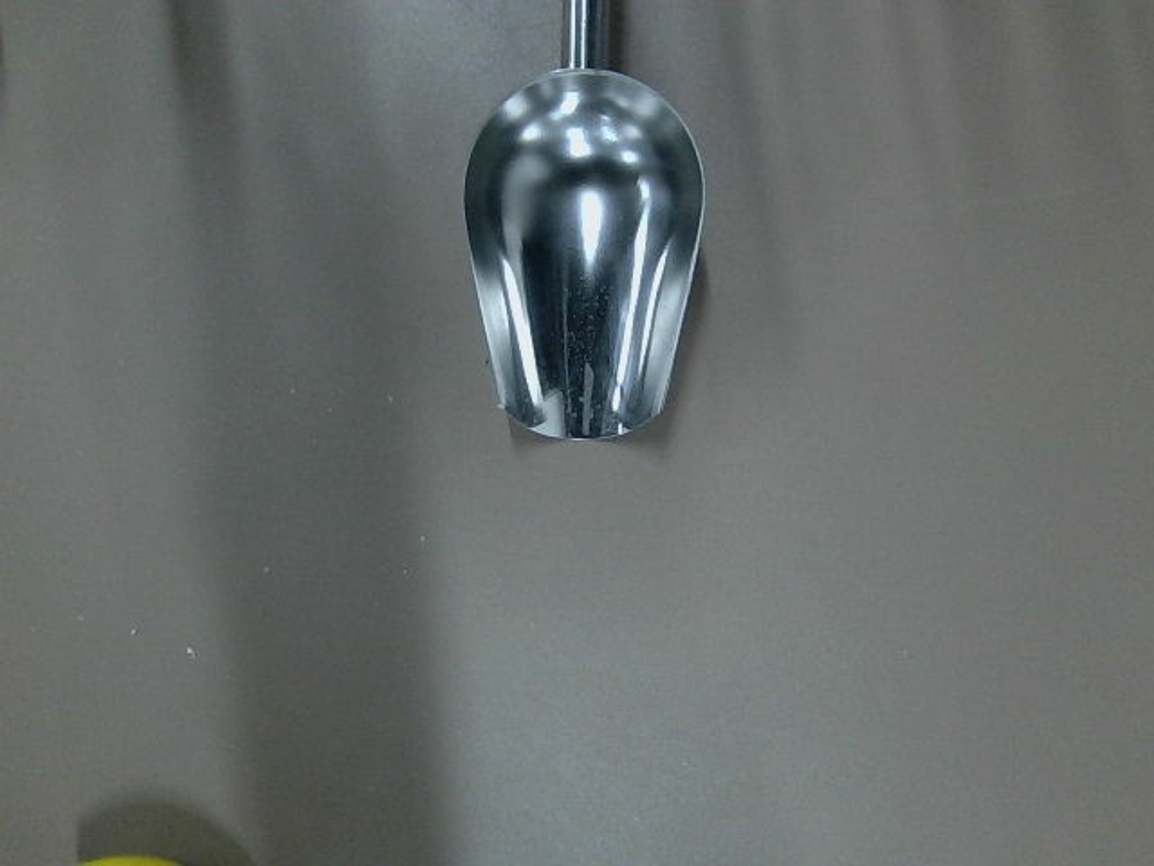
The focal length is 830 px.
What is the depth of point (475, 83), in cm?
37.0
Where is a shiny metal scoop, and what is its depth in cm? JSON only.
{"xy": [583, 181], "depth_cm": 32.8}
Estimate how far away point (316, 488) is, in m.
0.368
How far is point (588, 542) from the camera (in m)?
0.367
